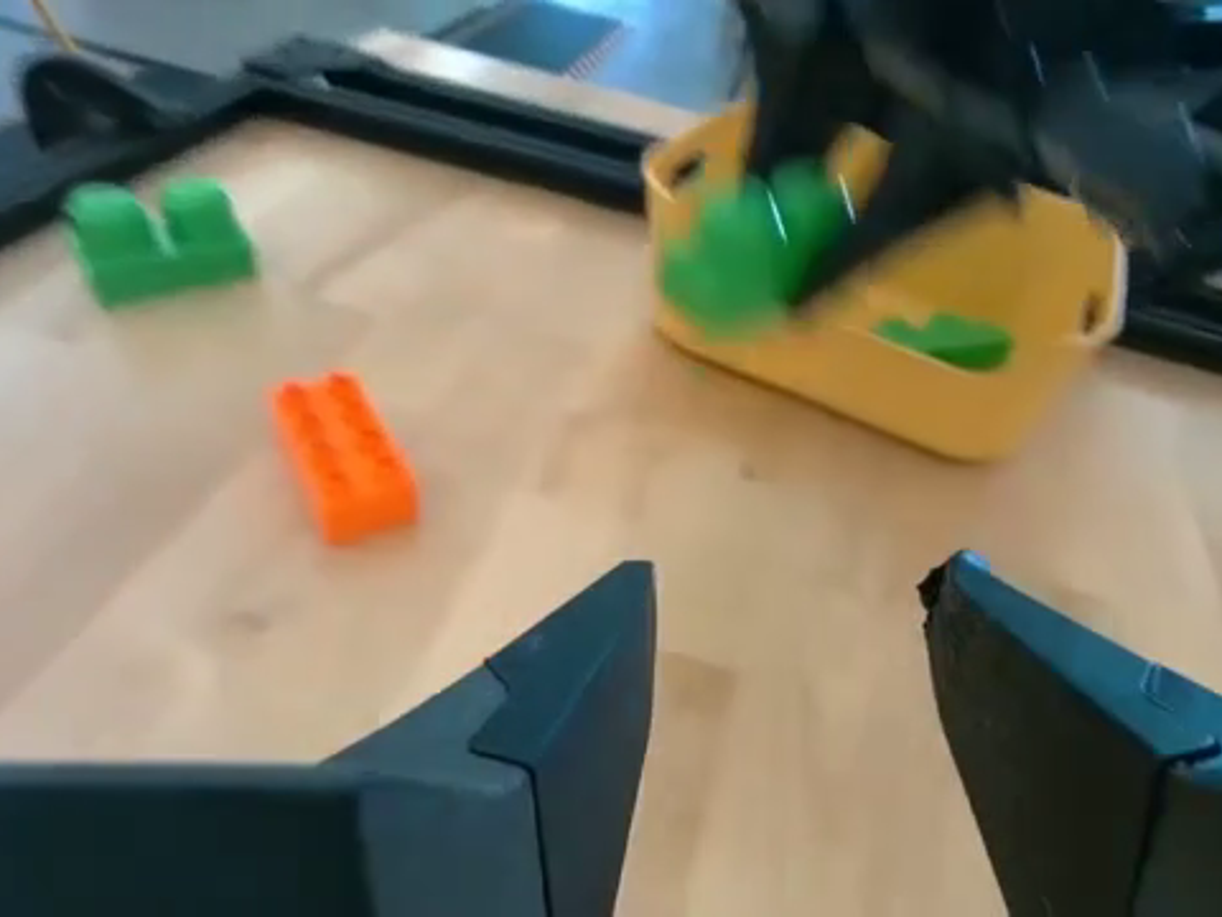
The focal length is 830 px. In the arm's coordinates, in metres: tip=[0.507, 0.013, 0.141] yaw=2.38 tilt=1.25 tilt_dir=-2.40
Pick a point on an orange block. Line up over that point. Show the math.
Orange block: at (344, 459)
Where the gripper would land: below the image
Offset right in the image ≈ -0.117 m
Offset up in the image ≈ 0.147 m
Image right, in the arm's axes = (cos(yaw), sin(yaw)) = (cos(2.38), sin(2.38)) = (-0.724, 0.690)
Image up, in the arm's axes = (-sin(yaw), cos(yaw)) = (-0.690, -0.724)
Move = offset right × image right + offset up × image up = -0.117 × (-0.724, 0.690) + 0.147 × (-0.690, -0.724) = (-0.017, -0.187) m
Goal = tip + move = (0.507, 0.013) + (-0.017, -0.187) = (0.490, -0.174) m
Distance to move = √((-0.017)² + (-0.187)²) = 0.188 m
Lined up before the move (within 0.02 m)? 0.188 ≥ 0.02, so no
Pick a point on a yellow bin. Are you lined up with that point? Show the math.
Yellow bin: at (1014, 268)
Where the gripper would land: below the image
Offset right in the image ≈ 0.154 m
Offset up in the image ≈ 0.303 m
Image right, in the arm's axes = (cos(yaw), sin(yaw)) = (cos(2.38), sin(2.38)) = (-0.724, 0.690)
Image up, in the arm's axes = (-sin(yaw), cos(yaw)) = (-0.690, -0.724)
Move = offset right × image right + offset up × image up = 0.154 × (-0.724, 0.690) + 0.303 × (-0.690, -0.724) = (-0.321, -0.113) m
Goal = tip + move = (0.507, 0.013) + (-0.321, -0.113) = (0.186, -0.100) m
Distance to move = √((-0.321)² + (-0.113)²) = 0.340 m
Lined up (within 0.02 m)? 0.340 ≥ 0.02, so no
